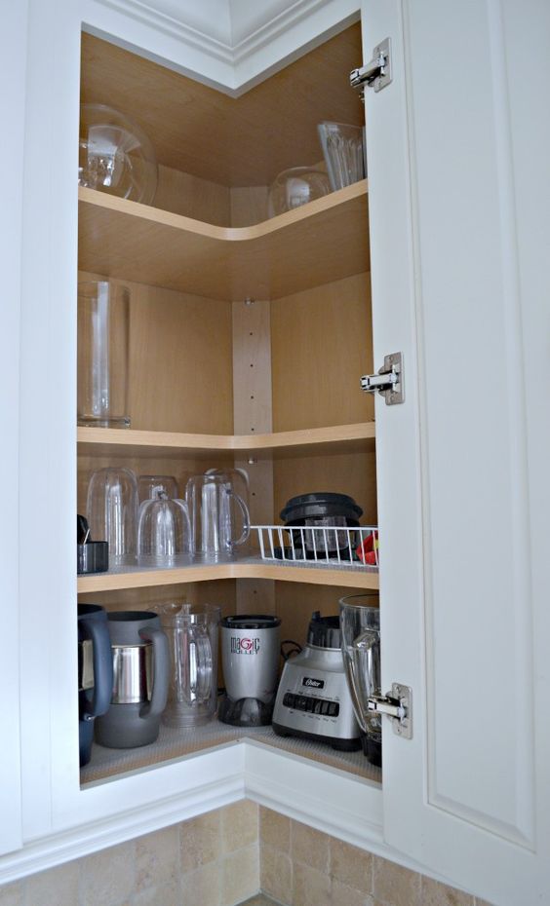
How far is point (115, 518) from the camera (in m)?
1.405
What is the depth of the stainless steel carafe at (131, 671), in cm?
124.4
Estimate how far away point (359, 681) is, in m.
1.149
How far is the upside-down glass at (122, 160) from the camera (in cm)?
130.8
